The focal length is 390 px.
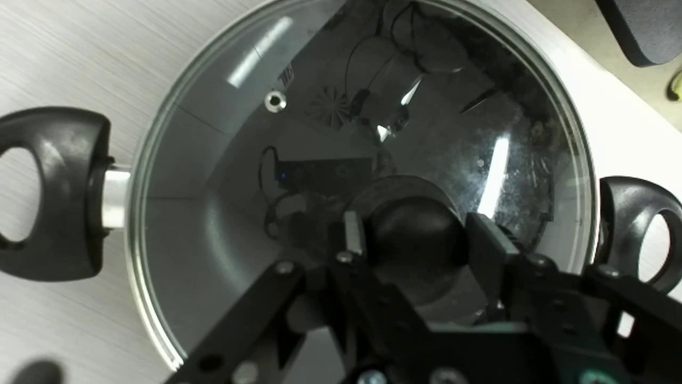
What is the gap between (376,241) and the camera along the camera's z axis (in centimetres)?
15.8

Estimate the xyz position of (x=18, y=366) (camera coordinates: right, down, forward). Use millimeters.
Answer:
(-240, 128, 290)

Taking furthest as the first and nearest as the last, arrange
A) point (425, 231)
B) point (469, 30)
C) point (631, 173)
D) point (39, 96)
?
point (631, 173) → point (39, 96) → point (469, 30) → point (425, 231)

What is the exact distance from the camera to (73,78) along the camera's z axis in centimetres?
27.3

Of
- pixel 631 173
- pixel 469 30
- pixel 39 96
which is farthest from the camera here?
pixel 631 173

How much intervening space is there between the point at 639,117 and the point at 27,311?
0.516 meters

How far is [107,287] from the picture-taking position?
0.293 m

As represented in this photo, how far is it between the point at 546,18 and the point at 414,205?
0.256 meters

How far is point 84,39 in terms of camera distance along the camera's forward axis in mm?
271

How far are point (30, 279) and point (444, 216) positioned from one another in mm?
205

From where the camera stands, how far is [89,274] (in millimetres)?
204

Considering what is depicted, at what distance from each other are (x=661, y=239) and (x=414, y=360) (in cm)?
41.0

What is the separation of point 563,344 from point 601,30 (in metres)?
0.340

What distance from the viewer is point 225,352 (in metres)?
0.086

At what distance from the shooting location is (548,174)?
0.725ft

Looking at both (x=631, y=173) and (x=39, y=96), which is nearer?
(x=39, y=96)

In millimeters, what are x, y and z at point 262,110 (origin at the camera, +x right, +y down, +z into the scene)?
(-44, -46, 215)

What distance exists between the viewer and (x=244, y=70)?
0.208m

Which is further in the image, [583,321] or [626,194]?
[626,194]

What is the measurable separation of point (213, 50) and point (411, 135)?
115 mm

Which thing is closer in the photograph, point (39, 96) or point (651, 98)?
point (39, 96)

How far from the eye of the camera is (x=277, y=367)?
0.101m

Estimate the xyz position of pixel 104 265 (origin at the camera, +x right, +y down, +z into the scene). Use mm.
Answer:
(-178, 54, 292)
